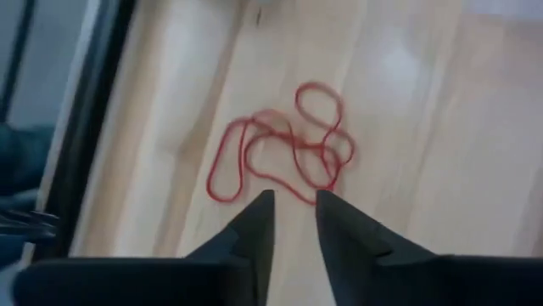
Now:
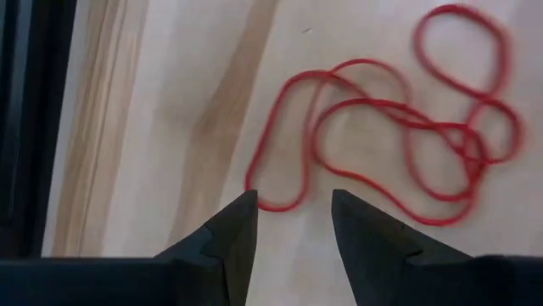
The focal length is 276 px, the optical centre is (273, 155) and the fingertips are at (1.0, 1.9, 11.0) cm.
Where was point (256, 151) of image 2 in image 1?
[213, 165]
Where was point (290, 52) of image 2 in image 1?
[230, 107]
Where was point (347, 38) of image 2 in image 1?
[260, 99]
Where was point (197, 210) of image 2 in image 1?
[178, 205]
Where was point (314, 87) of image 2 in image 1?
[243, 126]
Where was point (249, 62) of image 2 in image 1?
[209, 113]
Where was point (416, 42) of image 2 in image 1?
[296, 101]
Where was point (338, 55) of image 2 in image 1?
[255, 108]
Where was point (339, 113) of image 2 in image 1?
[259, 141]
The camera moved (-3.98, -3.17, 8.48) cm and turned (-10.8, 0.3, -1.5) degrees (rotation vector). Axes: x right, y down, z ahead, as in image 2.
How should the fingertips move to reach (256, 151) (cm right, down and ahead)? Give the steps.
In image 1: (213, 165)
Lens distortion: small
Without the rotation = (213, 165) rotated by (10.8, -0.3, 1.5) degrees = (211, 111)
Parallax in x = 211 - 256 = -45 px
Pixels from centre = 211 - 273 = -62 px
Depth = (focal length × move right - pixels from centre × move ahead) / parallax = (276 × (-3.98) - (-62) × 8.48) / (-45) = (-1098.48 - (-525.76)) / (-45) = -572.72 / (-45) = 12.7 cm
Right of the camera = (x - centre x) × depth / focal length = (256 - 273) × 12.7 / 276 = -0.8 cm
Down from the camera = (y - centre y) × depth / focal length = (151 - 155) × 12.7 / 276 = -0.2 cm
From the fingertips = (right, down, depth) - fingertips = (-0.8, -0.2, 12.7) - (1.0, 1.9, 11.0) = (-1.8, -2.1, 1.7) cm
Is that point where the fingertips would close? no
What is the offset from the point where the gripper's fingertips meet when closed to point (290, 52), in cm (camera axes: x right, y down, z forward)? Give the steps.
In image 1: (230, 107)
Lens distortion: small
Without the rotation = (230, 107) rotated by (10.8, -0.3, 1.5) degrees = (228, 50)
Parallax in x = 228 - 290 = -62 px
Pixels from centre = 228 - 273 = -45 px
Depth = (focal length × move right - pixels from centre × move ahead) / parallax = (276 × (-3.98) - (-45) × 8.48) / (-62) = (-1098.48 - (-381.6)) / (-62) = -716.88 / (-62) = 11.6 cm
Right of the camera = (x - centre x) × depth / focal length = (290 - 273) × 11.6 / 276 = 0.7 cm
Down from the camera = (y - centre y) × depth / focal length = (52 - 155) × 11.6 / 276 = -4.3 cm
From the fingertips = (right, down, depth) - fingertips = (0.7, -4.3, 11.6) - (1.0, 1.9, 11.0) = (-0.3, -6.2, 0.6) cm
Is that point where the fingertips would close? no
